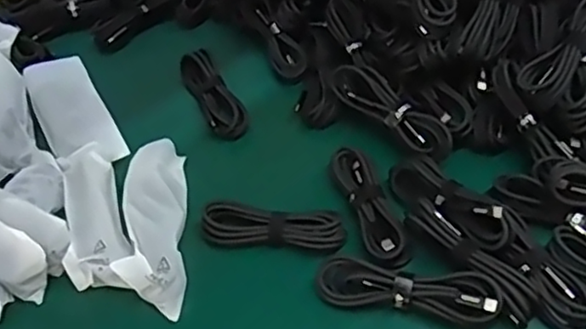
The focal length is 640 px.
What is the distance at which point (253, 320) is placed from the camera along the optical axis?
465 mm

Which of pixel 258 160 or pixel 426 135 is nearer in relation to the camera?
pixel 426 135

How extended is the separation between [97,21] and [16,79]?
0.373 ft

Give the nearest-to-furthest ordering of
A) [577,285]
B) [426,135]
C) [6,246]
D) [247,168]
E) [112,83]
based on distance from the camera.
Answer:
[577,285]
[6,246]
[426,135]
[247,168]
[112,83]

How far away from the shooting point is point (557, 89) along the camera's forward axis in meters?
0.48

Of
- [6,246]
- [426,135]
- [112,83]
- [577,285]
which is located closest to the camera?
[577,285]

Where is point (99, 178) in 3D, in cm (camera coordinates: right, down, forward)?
(-16.0, 1.2, 52.9)

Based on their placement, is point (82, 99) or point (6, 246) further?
point (82, 99)

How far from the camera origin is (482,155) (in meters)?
0.53

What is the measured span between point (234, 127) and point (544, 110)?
0.858 ft

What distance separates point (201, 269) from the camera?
49.1 centimetres

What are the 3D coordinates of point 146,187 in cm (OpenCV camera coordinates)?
(-11.7, 1.8, 51.1)

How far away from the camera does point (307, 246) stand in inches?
19.13

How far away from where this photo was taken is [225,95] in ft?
1.94

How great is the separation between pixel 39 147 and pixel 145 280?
210 millimetres

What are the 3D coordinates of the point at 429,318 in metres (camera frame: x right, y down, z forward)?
(0.095, 0.107, 0.445)

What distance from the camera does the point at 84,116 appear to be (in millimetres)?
594

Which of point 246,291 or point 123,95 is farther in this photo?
point 123,95

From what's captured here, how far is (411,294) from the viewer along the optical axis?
438mm

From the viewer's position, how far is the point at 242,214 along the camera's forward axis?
1.651ft

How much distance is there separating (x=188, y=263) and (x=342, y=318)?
0.13 meters

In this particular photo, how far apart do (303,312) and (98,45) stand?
0.39 meters

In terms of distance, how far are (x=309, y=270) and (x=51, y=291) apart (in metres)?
0.20
